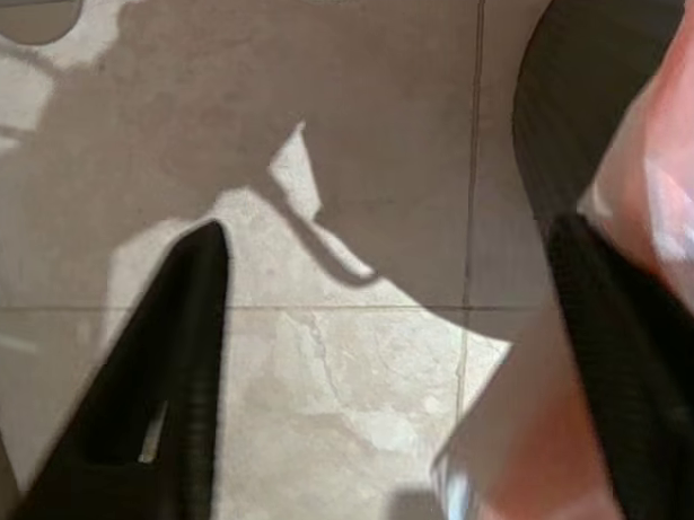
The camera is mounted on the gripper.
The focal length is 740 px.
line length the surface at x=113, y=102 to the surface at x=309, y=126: 0.112m
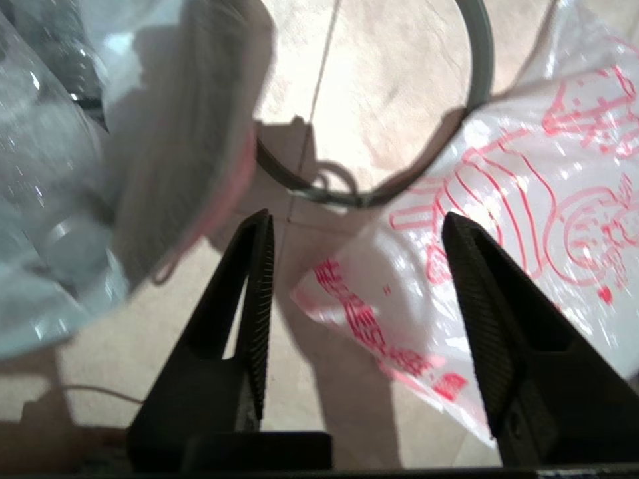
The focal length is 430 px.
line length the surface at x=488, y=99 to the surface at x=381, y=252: 0.195m
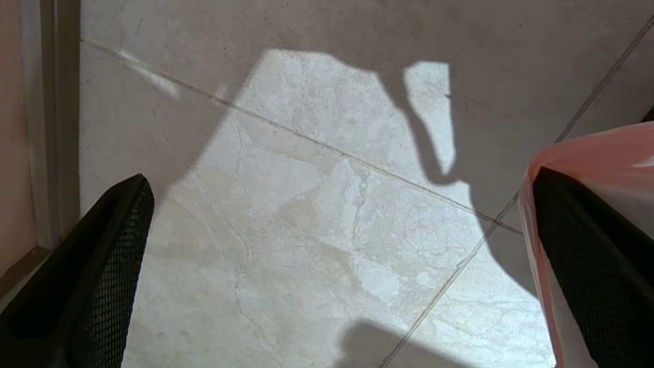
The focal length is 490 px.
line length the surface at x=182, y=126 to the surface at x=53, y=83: 0.091m
